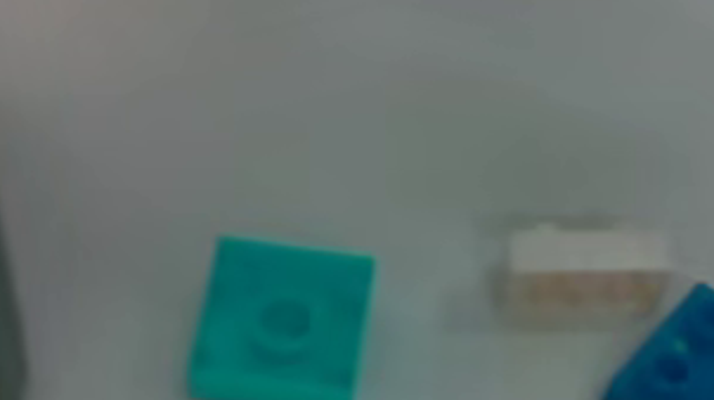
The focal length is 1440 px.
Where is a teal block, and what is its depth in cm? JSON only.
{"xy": [277, 349], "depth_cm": 27.3}
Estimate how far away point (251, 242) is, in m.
0.280
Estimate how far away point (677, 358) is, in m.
0.273
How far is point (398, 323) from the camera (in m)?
0.288
